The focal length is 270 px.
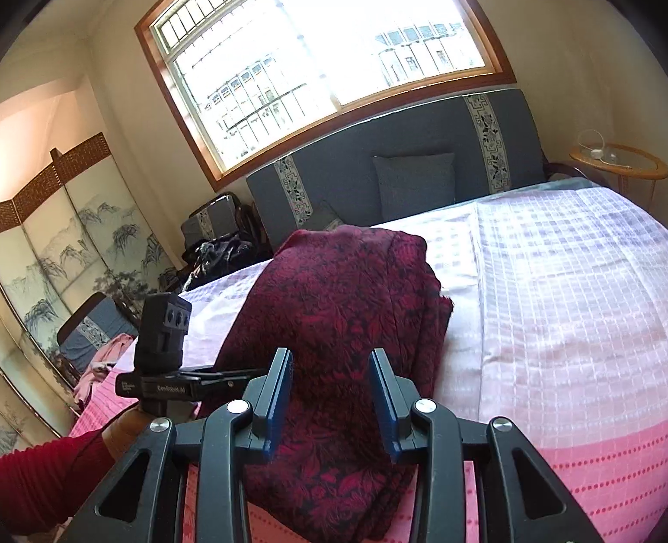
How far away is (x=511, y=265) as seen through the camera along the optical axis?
267 mm

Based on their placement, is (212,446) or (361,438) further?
(361,438)

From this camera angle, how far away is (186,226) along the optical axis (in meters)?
1.69

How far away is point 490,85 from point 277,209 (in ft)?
4.41

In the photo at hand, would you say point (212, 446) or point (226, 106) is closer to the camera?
point (212, 446)

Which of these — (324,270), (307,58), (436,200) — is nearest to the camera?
(324,270)

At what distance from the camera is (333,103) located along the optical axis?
1309mm

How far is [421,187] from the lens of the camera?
40.60 inches

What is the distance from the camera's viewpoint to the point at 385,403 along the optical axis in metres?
0.08

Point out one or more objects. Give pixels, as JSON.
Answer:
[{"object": "pink bed cover", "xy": [567, 322]}]

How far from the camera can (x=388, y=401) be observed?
80 millimetres

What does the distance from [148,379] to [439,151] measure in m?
1.22

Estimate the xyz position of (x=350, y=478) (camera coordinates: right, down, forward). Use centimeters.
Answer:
(1.1, 12.7, 12.8)

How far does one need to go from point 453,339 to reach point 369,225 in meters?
1.09

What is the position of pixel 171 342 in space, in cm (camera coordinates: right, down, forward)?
(-15.7, 6.7, 21.7)

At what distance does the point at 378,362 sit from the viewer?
10.4 centimetres

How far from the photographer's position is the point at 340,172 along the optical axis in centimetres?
122.7

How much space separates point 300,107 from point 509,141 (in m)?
1.21
